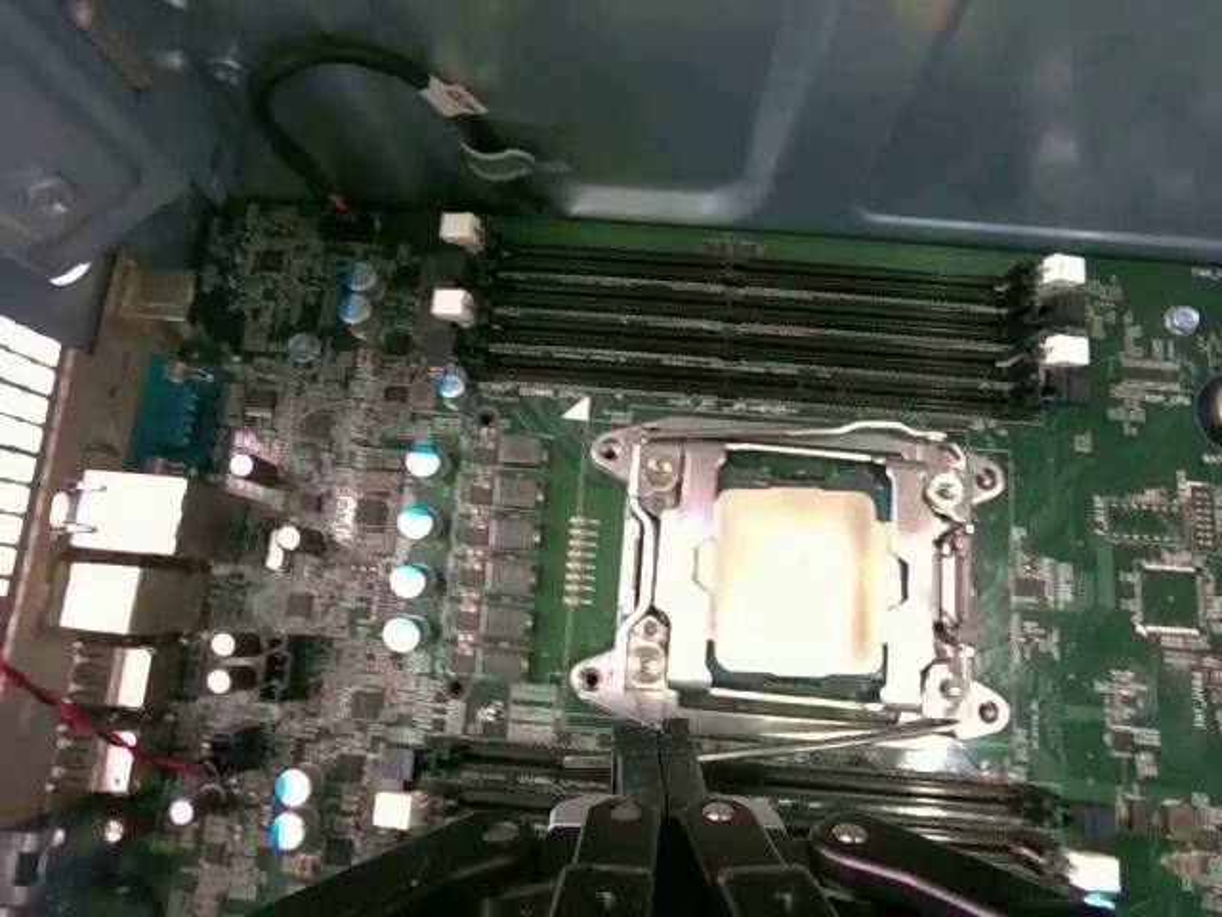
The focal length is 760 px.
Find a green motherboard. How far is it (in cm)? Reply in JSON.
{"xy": [1146, 440], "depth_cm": 19.0}
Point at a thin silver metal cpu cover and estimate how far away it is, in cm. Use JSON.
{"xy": [659, 554], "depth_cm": 18.0}
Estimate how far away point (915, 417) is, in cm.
19.1
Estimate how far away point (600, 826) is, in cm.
10.6
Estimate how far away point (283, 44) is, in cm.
14.8
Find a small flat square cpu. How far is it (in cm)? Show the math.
Pixel: (793, 583)
Opposite edges: (701, 582), (888, 582)
Apparent size = 888 - 701 = 187 px
Actual size ~ 4.4 cm
Depth = focal length * actual size / apparent size = 760 * 4.4 / 187 = 17.9 cm
